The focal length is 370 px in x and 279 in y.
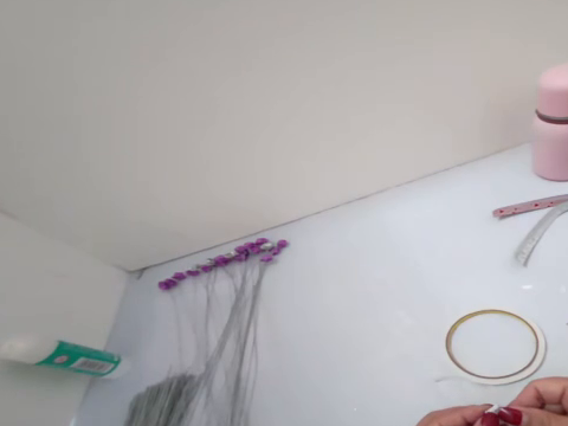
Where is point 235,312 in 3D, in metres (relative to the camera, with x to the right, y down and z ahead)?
(-0.051, 0.152, 0.460)

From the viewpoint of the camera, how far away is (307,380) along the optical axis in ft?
1.125

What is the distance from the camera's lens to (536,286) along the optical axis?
0.300 meters

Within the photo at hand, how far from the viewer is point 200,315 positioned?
48.3cm

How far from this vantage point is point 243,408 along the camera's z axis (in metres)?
0.353

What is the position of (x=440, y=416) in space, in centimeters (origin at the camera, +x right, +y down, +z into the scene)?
(9.5, 17.7, 20.8)

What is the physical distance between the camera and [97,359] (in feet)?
1.448

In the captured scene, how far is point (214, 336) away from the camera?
446 mm

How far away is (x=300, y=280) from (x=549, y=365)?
0.960 ft

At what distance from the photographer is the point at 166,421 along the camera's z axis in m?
0.383

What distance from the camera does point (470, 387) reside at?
259 millimetres

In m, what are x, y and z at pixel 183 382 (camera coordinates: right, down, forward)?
(-0.094, 0.226, 0.413)

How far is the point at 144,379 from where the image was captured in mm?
439
